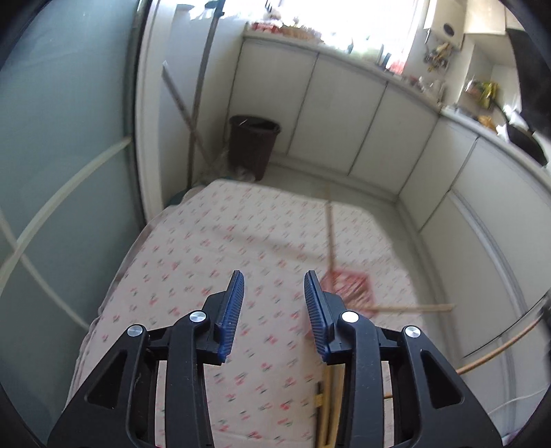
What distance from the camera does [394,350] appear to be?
0.199 feet

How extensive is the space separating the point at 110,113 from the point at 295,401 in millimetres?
490

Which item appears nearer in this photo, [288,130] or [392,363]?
[392,363]

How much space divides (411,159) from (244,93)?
107.7 cm

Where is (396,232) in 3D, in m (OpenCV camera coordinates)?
(0.709, 0.041, 1.097)

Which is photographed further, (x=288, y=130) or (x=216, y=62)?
(x=288, y=130)

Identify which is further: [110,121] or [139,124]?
[139,124]

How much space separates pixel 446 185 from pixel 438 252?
347mm

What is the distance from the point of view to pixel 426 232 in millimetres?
928

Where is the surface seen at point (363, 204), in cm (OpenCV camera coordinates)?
(53.6, -12.5, 122.1)

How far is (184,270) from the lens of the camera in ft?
1.109

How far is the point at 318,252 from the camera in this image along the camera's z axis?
1.447 ft

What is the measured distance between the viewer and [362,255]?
1.534 feet

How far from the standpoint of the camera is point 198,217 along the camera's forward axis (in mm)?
441

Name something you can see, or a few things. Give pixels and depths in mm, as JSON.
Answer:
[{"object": "white cabinets", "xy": [345, 113], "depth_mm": 1003}, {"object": "pink basket", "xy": [348, 287], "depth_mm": 302}, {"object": "dark waste bin", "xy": [253, 145], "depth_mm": 918}, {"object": "cherry-print tablecloth", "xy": [220, 242], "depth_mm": 405}]

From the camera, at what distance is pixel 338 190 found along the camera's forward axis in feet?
4.157

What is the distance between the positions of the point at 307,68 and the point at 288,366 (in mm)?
1190

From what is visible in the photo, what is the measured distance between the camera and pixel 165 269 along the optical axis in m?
0.327
